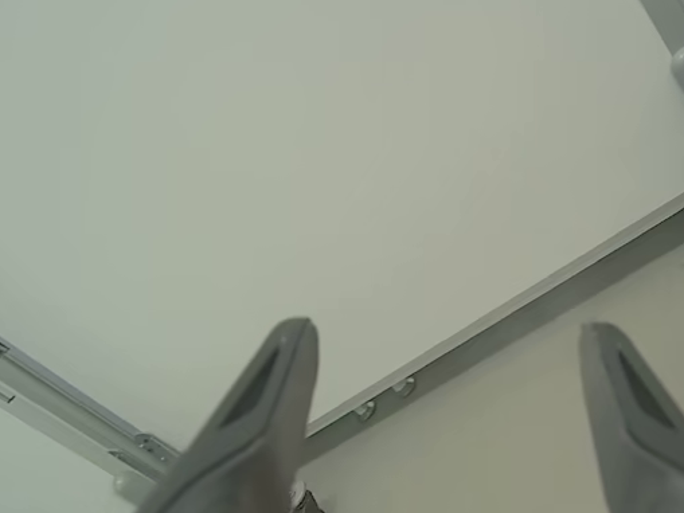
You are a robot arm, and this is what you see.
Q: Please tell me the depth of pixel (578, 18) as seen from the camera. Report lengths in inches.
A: Approximately 26.7 in
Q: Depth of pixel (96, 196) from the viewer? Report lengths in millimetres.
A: Approximately 867 mm
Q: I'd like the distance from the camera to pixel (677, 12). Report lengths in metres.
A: Approximately 0.659 m
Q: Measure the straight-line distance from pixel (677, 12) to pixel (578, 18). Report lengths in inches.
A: Approximately 4.1 in
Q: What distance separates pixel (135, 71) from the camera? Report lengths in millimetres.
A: Approximately 776 mm
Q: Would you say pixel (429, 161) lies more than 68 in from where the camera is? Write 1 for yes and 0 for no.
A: 0
